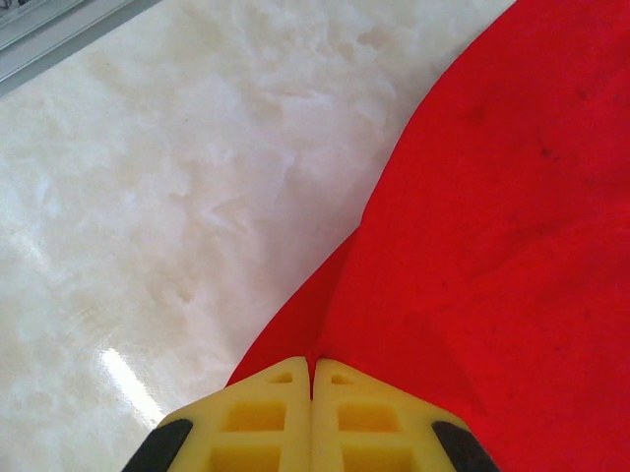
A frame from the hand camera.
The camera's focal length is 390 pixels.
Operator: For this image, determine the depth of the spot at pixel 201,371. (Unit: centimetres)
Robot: roughly 17.4 centimetres
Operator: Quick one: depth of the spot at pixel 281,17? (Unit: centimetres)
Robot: roughly 19.2 centimetres
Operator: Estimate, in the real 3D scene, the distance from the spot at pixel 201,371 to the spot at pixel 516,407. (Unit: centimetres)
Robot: roughly 14.7 centimetres
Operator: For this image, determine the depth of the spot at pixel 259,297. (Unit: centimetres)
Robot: roughly 17.9 centimetres
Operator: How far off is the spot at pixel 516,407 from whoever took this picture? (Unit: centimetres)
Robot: roughly 18.0 centimetres
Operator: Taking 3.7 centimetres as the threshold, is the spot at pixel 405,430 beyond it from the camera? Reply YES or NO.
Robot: YES
